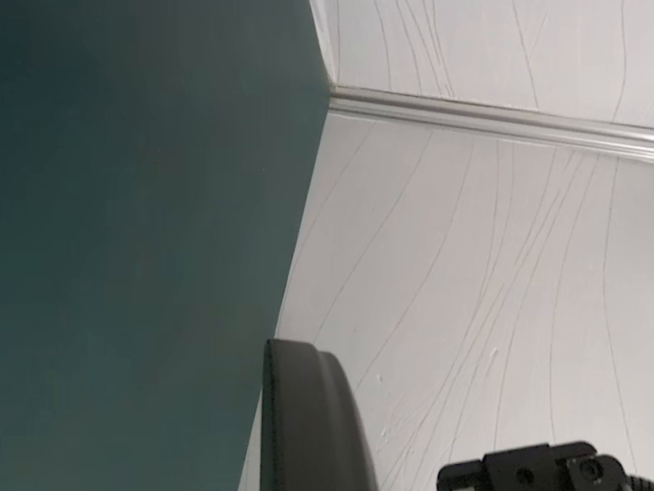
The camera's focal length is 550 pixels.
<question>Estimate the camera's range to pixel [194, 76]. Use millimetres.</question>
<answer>439 millimeters</answer>
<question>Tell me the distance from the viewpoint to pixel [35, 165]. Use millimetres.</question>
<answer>291 millimeters</answer>
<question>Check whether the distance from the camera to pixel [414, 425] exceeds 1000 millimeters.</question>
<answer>no</answer>
